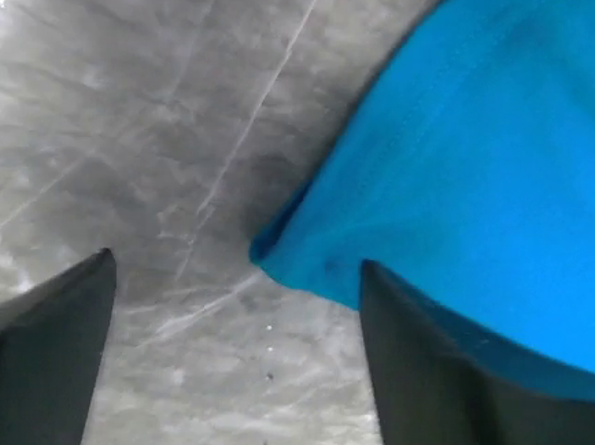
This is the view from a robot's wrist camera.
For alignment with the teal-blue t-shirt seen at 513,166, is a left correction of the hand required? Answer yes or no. No
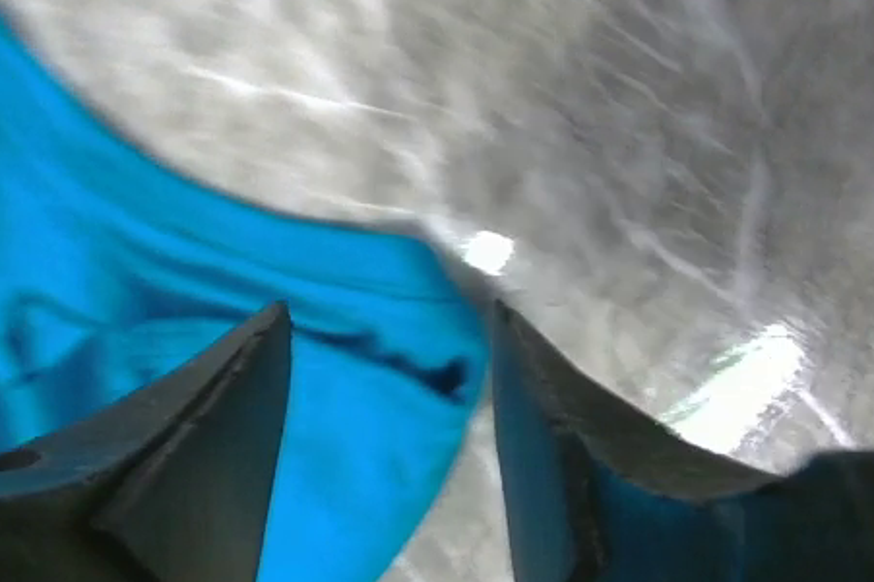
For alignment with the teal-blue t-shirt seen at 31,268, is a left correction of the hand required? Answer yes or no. Yes
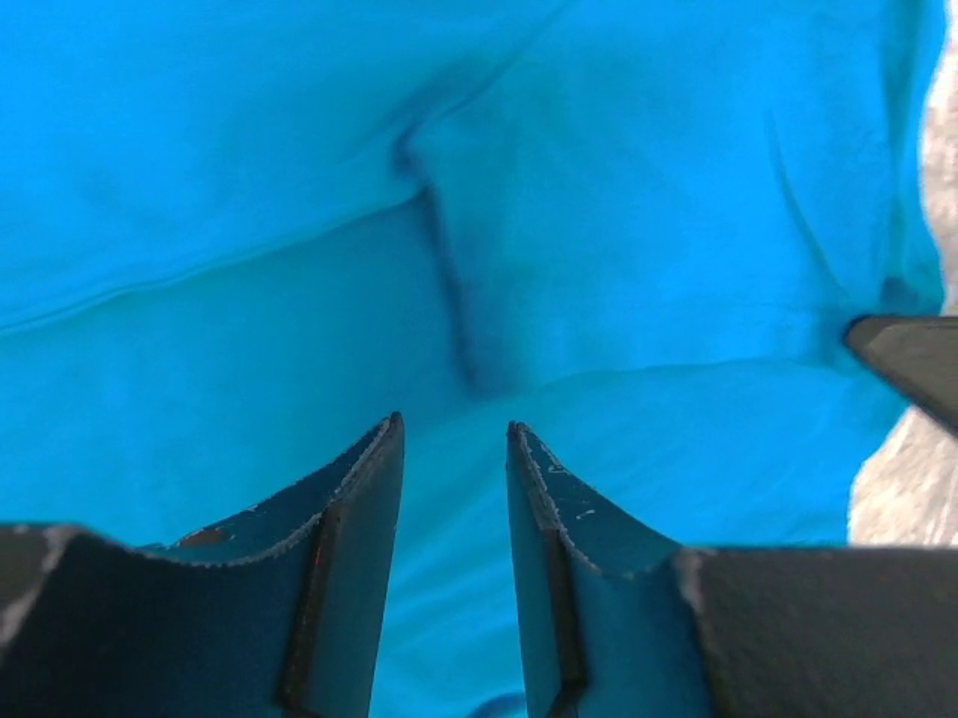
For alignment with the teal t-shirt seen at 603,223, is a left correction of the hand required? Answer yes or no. No
